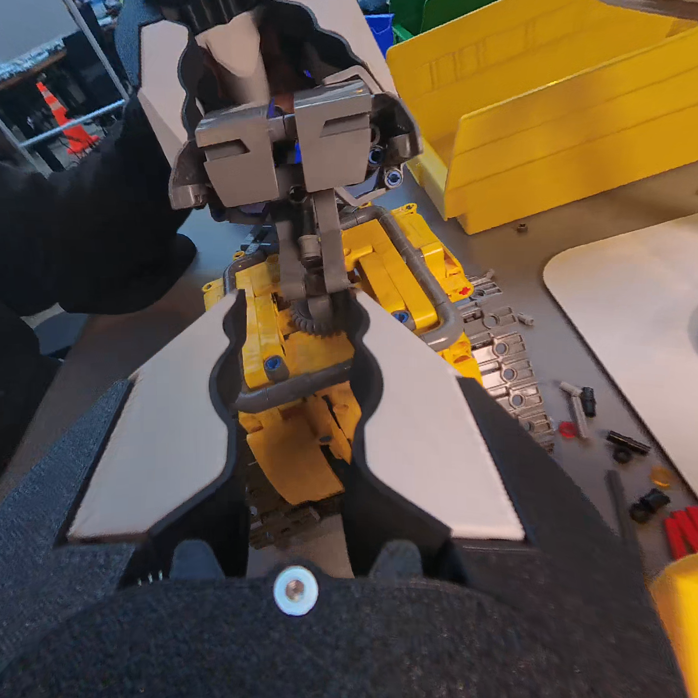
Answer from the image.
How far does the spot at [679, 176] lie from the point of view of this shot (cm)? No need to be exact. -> Around 32 cm.
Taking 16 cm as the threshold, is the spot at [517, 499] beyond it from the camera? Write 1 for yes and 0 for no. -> 0
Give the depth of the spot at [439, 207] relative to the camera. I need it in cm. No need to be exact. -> Around 32 cm.
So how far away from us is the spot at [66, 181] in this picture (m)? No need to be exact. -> Around 0.34 m.
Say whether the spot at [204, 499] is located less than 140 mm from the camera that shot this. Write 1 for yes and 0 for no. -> 1
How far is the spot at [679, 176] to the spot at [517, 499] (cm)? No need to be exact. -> Around 36 cm.
